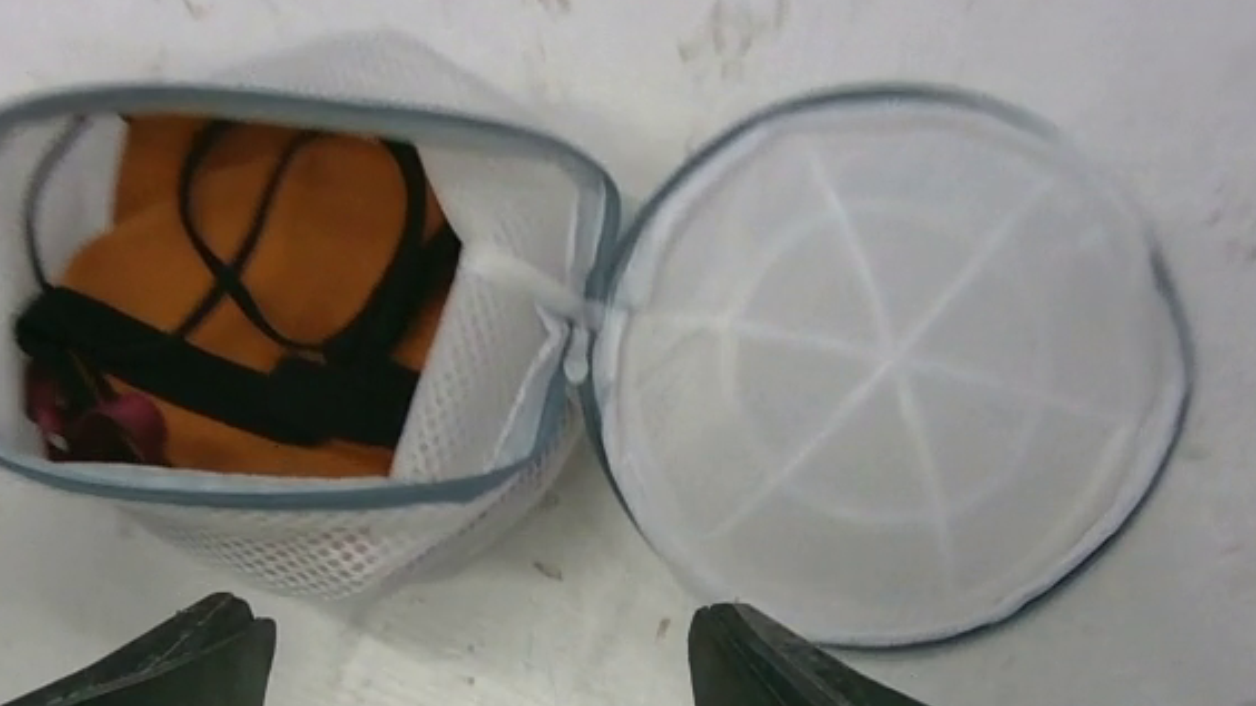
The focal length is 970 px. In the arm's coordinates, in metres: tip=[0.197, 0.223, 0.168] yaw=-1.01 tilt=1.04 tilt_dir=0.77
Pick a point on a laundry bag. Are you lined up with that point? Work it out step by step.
Laundry bag: at (858, 348)
Where the gripper would land if lowered vertically: (666, 620)
Offset right in the image: about 0.062 m
Offset up in the image: about 0.082 m
Image right, in the arm's axes = (cos(yaw), sin(yaw)) = (cos(-1.01), sin(-1.01)) = (0.532, -0.847)
Image up, in the arm's axes = (-sin(yaw), cos(yaw)) = (0.847, 0.532)
Move = offset right * image right + offset up * image up = 0.062 * (0.532, -0.847) + 0.082 * (0.847, 0.532) = (0.102, -0.009) m
Target = tip + move = (0.197, 0.223) + (0.102, -0.009) = (0.299, 0.214) m
Length of the move = sqrt(0.102^2 + (-0.009)^2) = 0.102 m
Lined up (within 0.02 m)? 0.102 >= 0.02, so no
